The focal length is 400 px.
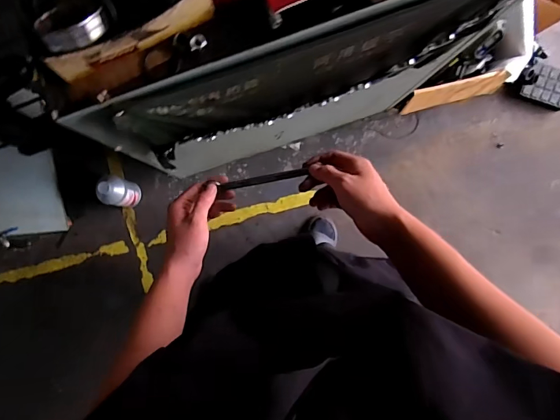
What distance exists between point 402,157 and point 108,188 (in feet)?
3.41

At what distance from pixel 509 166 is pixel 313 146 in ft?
2.26

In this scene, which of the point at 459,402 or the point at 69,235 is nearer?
the point at 459,402

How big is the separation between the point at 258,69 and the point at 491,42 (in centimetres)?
102.2

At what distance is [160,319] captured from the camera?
18.22 inches

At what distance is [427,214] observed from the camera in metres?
1.56

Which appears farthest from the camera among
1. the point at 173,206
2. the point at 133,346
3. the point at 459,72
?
the point at 459,72

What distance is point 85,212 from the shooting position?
4.468 ft

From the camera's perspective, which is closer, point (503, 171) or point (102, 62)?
point (102, 62)

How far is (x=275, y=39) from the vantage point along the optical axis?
507mm

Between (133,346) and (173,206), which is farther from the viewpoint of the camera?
(173,206)

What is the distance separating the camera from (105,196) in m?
1.19

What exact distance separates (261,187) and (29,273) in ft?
3.08

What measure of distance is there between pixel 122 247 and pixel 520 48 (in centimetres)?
143.1

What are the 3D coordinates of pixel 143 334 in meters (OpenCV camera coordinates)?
(-0.165, 0.149, 0.452)

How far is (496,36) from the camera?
4.156 ft

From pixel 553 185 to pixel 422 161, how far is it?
44.4cm

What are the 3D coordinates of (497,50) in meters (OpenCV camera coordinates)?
(0.635, -0.476, 1.324)

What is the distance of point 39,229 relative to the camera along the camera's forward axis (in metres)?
1.13

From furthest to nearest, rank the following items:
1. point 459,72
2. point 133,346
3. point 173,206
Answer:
point 459,72 → point 173,206 → point 133,346

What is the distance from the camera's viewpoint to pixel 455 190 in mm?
1551

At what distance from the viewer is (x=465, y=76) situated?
4.359 ft

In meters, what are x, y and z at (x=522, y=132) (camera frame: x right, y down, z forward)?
(0.821, -0.264, 1.526)
